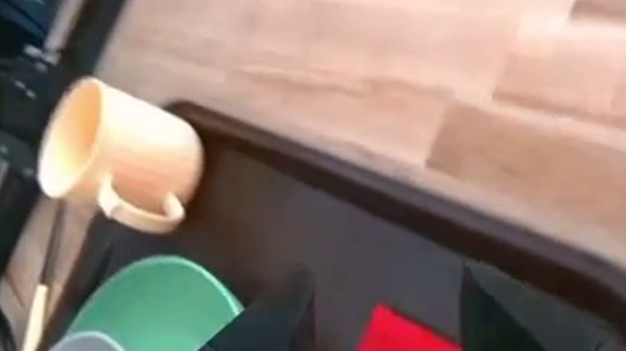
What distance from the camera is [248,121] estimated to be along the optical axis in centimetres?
44.0

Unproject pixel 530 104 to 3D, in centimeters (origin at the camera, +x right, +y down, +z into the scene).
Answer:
(10.6, -3.4, 28.7)

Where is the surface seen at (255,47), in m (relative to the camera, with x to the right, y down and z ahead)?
(-0.044, -0.099, 0.465)

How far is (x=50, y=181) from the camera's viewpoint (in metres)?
0.423

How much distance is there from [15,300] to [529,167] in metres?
0.545

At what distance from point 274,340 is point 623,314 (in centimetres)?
19.1

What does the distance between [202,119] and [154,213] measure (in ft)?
0.289

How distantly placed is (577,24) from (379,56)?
0.397ft

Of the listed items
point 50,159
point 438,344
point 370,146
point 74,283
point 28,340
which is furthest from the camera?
point 28,340

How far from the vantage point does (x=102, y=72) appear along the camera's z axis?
648mm

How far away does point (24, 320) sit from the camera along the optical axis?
1.921ft

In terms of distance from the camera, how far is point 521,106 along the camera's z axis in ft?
0.951

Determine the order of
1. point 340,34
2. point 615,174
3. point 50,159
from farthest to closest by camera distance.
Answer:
point 50,159 > point 340,34 > point 615,174

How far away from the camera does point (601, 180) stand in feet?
0.827

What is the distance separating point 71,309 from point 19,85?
27.5cm

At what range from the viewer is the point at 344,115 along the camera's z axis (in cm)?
37.3

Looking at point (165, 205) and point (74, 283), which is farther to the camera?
point (74, 283)

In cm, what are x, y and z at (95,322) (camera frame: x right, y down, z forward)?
(-15.7, 10.6, 43.4)

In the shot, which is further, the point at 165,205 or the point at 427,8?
the point at 165,205

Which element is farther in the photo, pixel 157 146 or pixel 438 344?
pixel 157 146

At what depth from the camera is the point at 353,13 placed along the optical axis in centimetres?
39.7

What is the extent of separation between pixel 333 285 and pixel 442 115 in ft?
0.363

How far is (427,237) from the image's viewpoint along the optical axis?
11.73 inches
